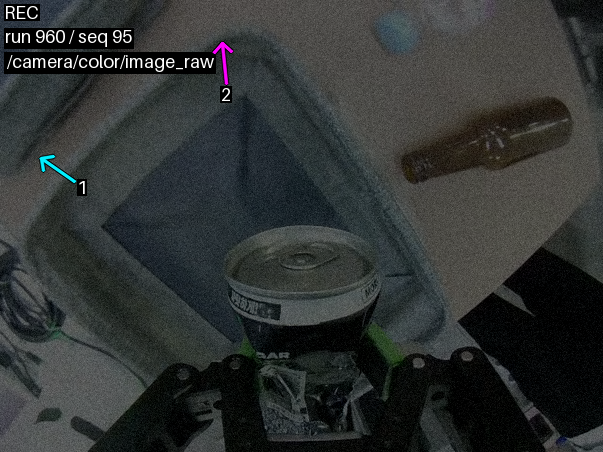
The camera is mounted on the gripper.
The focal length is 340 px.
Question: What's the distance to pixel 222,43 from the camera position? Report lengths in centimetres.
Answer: The distance from the camera to pixel 222,43 is 15.9 centimetres.

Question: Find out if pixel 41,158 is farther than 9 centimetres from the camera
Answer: Yes.

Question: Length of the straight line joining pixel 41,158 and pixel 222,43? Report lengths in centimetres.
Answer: Pixel 41,158 and pixel 222,43 sit about 19.6 centimetres from each other.

